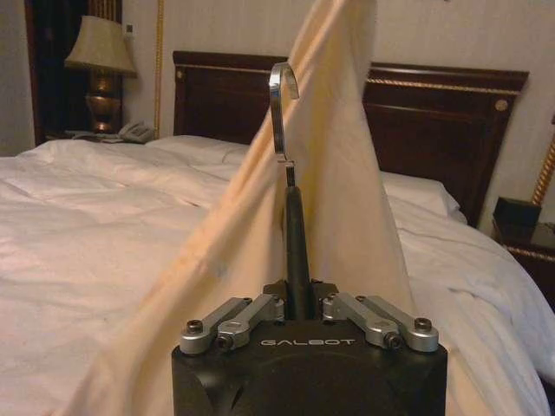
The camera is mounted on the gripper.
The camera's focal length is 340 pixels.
Give me the depth of the point at column 518, row 381. (in m) Answer: 0.48
The point at column 164, row 22 vs the point at column 508, row 81: is the first one farther from the camera? Answer: yes
how far away is the point at column 172, row 217 from the camera in this shot
(in m) Answer: 0.86
what is distance of the point at column 102, row 97 to the camera
(in m) Answer: 2.32
Estimate the camera's range to the point at column 459, row 15. (in m) Answer: 1.56
Please tell me the depth of the point at column 420, row 225 as seen from the camera. (in m) Answer: 0.94
How distant is the point at column 172, row 217 from the point at column 508, row 81 (m)? Answer: 1.53
